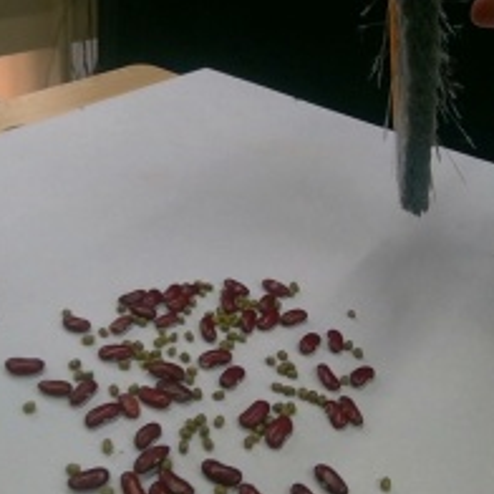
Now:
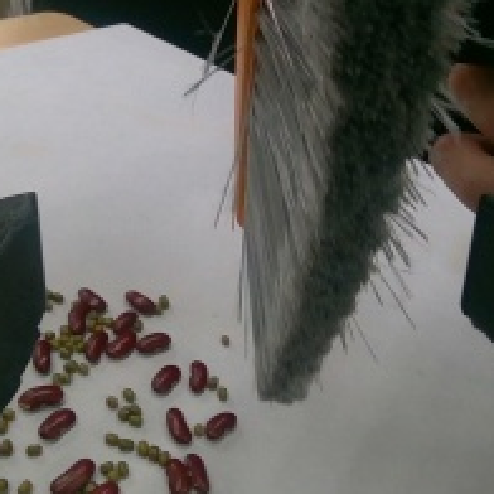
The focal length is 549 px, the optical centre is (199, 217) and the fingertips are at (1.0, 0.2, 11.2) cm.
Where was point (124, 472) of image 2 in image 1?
[293, 410]
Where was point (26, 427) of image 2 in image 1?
[207, 379]
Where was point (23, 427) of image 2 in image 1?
[205, 379]
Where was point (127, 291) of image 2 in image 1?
[263, 279]
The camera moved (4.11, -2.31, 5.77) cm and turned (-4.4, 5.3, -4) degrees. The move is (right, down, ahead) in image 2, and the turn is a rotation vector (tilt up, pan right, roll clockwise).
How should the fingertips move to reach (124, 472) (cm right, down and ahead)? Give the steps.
Same point in image 1: (293, 410)
Lens distortion: small
With the camera's turn undone = (293, 410) rotated by (4.4, -5.3, 4) degrees = (228, 366)
Shift in y = 366 - 472 = -106 px
Pixels from centre = 366 - 217 = 149 px
Depth = (focal length · move down - pixels from centre · move ahead) / shift = (549 · (-2.31) - 149 · 5.77) / (-106) = (-1268.19 - 859.73) / (-106) = -2127.92 / (-106) = 20.1 cm
Right of the camera = (x - centre x) · depth / focal length = (124 - 199) · 20.1 / 549 = -2.7 cm
Down from the camera = (y - centre y) · depth / focal length = (472 - 217) · 20.1 / 549 = 9.3 cm
From the fingertips = (right, down, depth) - fingertips = (-2.7, 9.3, 20.1) - (1.0, 0.2, 11.2) = (-3.7, 9.1, 8.9) cm
Between the fingers? no
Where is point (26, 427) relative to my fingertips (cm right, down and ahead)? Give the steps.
Same point in image 1: (207, 379)
Lens distortion: small
With the camera's turn undone = (207, 379) rotated by (4.4, -5.3, 4) degrees = (147, 333)
Shift in x = 147 - 26 = 121 px
Pixels from centre = 147 - 199 = -52 px
Depth = (focal length · move right - pixels from centre · move ahead) / shift = (549 · 4.11 - (-52) · 5.77) / 121 = (2256.39 - (-300.04)) / 121 = 2556.43 / 121 = 21.1 cm
Right of the camera = (x - centre x) · depth / focal length = (26 - 199) · 21.1 / 549 = -6.6 cm
Down from the camera = (y - centre y) · depth / focal length = (427 - 217) · 21.1 / 549 = 8.1 cm
From the fingertips = (right, down, depth) - fingertips = (-6.6, 8.1, 21.1) - (1.0, 0.2, 11.2) = (-7.6, 7.9, 9.9) cm
Between the fingers? no
